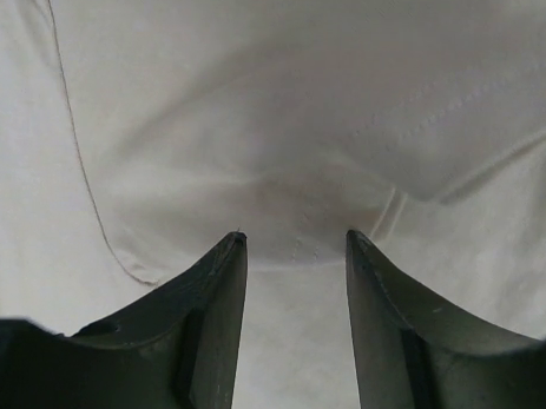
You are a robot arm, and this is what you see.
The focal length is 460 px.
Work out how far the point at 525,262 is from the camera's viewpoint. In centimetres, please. The point at 525,262 sits about 14.5 centimetres away.
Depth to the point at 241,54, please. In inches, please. 5.8 inches or so.
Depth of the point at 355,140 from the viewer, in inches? Depth: 5.6 inches.
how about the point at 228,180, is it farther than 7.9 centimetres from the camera Yep.
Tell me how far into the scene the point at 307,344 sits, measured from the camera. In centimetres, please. Around 19.4 centimetres.
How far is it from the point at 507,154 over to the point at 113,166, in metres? About 0.142 metres, straight-line.
